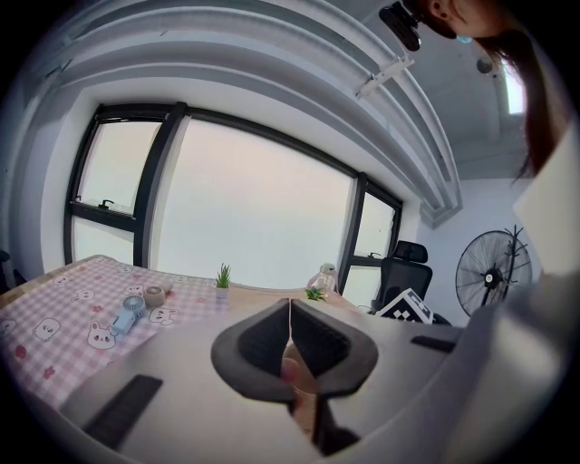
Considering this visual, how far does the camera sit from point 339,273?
1276 mm

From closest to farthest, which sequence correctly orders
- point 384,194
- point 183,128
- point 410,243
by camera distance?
point 183,128
point 410,243
point 384,194

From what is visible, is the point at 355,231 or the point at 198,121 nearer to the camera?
the point at 198,121

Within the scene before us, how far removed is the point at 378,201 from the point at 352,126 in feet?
3.169

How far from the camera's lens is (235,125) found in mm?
828

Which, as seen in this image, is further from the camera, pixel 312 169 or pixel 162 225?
pixel 312 169

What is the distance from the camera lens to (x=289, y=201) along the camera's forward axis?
1.077 metres

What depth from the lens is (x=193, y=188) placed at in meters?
0.808

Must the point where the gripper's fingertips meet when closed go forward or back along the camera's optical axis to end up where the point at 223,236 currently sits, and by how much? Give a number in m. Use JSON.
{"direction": "forward", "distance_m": 0.804}

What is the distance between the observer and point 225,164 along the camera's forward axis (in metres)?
0.871

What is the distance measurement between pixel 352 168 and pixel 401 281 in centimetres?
116.6

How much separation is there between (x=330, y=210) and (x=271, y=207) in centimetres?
55.9

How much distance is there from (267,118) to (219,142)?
1.272ft

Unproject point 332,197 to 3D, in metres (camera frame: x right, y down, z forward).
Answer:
(0.397, -0.322, 1.233)

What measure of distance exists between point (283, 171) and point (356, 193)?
764mm

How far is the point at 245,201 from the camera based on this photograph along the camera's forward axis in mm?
950

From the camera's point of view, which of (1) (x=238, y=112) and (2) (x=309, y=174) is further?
(2) (x=309, y=174)

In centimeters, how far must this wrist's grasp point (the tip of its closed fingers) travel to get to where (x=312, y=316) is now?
3.2

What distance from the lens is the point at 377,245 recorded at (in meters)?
1.541

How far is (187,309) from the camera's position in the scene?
353 mm

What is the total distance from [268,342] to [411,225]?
214.0 cm

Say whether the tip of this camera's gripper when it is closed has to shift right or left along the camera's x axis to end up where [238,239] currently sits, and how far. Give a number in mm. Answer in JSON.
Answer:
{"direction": "left", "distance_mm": 377}

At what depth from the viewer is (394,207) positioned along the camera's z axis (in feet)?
5.252

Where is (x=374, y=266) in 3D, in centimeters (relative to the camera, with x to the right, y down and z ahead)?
(106.7, 44.8, 153.2)

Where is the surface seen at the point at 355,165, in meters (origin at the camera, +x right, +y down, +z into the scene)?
(0.625, -0.627, 1.153)

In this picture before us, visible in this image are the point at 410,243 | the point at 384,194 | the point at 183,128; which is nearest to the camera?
the point at 183,128

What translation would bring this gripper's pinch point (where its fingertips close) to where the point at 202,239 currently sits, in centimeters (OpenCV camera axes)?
(-61.6, 0.5, 75.1)
